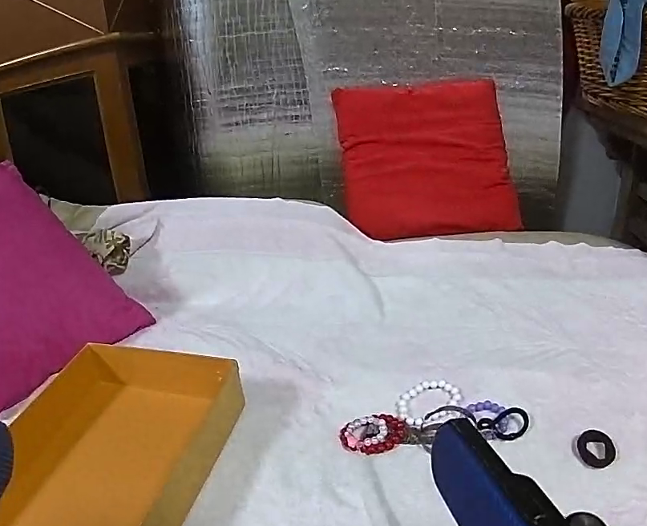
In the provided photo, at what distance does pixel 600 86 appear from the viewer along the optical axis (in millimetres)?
905

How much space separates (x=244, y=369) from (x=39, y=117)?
851mm

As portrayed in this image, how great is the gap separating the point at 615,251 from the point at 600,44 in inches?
15.48

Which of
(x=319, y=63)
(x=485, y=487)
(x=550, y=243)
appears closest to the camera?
(x=485, y=487)

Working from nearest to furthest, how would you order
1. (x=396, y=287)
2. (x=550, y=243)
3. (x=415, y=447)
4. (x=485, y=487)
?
(x=485, y=487)
(x=415, y=447)
(x=396, y=287)
(x=550, y=243)

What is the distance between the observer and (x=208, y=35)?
43.88 inches

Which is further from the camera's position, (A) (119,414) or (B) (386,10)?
(B) (386,10)

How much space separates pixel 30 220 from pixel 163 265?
0.25 metres

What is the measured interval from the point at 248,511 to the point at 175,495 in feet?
0.23

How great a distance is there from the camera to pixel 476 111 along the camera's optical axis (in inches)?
44.20

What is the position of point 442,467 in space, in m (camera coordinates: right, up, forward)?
(0.030, -0.048, 0.110)

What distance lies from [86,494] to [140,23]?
1.09 metres

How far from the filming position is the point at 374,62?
1149mm

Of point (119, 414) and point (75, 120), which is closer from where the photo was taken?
point (119, 414)

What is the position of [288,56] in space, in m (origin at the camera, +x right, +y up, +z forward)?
(-0.070, 0.510, 1.145)

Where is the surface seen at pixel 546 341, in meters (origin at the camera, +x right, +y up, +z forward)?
(0.302, -0.100, 0.606)

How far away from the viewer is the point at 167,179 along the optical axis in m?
1.22

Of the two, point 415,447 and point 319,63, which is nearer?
point 415,447

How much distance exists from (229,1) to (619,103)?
36.05 inches

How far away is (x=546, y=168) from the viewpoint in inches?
48.46

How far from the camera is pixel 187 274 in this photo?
32.00 inches

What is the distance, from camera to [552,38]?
106.0 cm

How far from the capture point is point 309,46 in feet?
3.71
